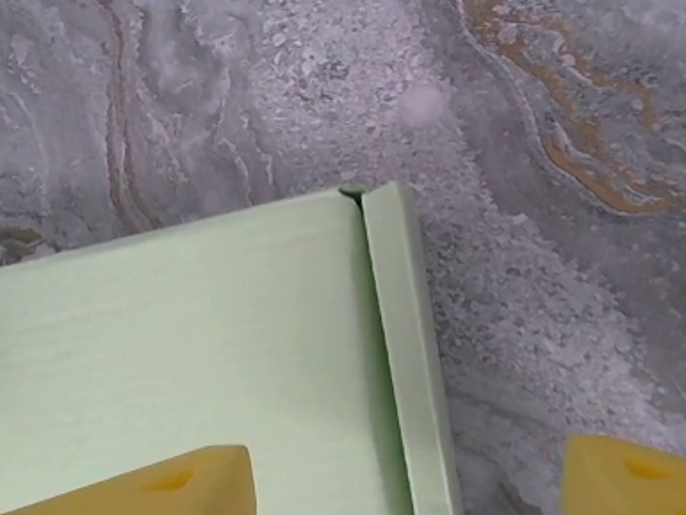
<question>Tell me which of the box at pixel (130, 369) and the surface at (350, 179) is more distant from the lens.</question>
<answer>The surface at (350, 179) is further.</answer>
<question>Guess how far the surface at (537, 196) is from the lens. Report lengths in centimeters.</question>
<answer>Close to 16.8 cm.</answer>
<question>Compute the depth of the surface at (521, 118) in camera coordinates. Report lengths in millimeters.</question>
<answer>171 mm from the camera.</answer>
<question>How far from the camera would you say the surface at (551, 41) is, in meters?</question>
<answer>0.170 m, roughly.</answer>
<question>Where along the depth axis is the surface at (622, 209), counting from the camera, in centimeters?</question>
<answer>Roughly 16.1 cm from the viewpoint.</answer>
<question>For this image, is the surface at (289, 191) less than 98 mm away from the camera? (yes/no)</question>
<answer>no</answer>
